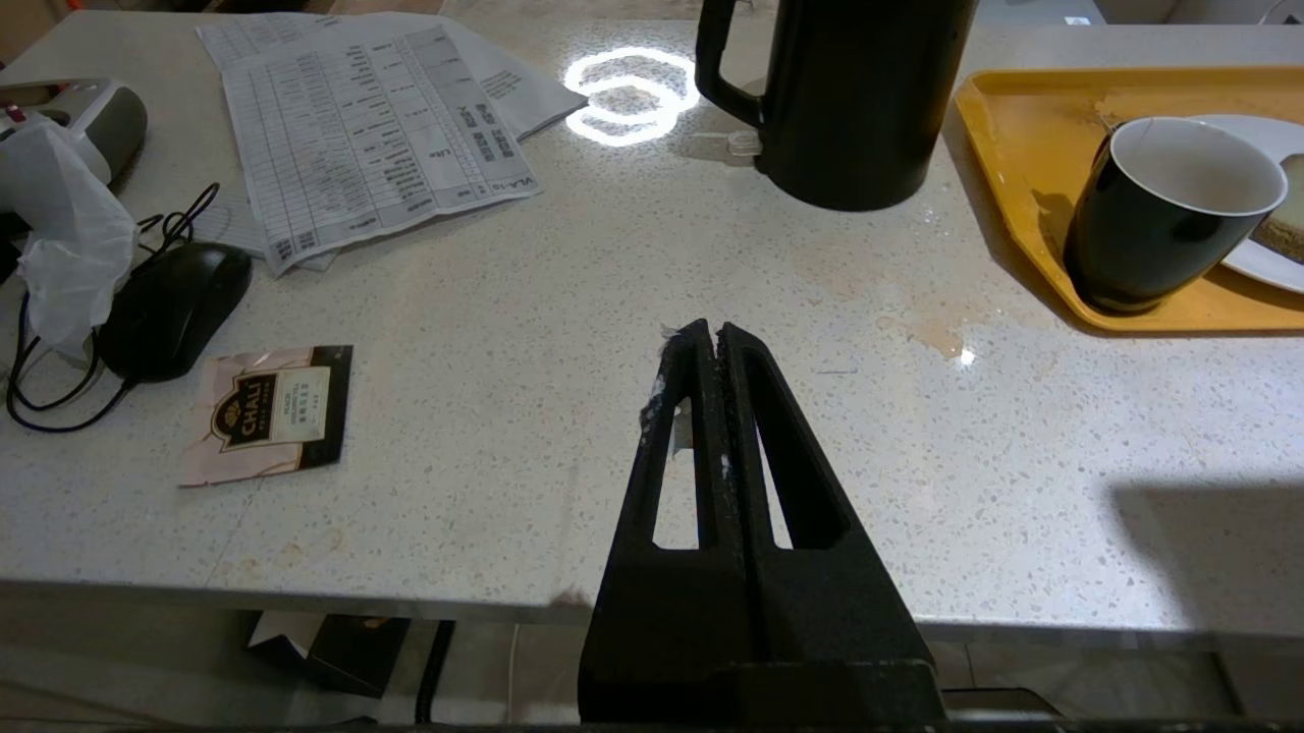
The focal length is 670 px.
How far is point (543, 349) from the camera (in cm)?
42.7
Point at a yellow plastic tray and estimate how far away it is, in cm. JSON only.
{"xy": [1034, 113], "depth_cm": 57.4}
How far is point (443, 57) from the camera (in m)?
0.630
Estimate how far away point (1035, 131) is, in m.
0.559
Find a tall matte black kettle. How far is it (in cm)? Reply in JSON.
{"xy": [844, 115], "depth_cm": 45.2}
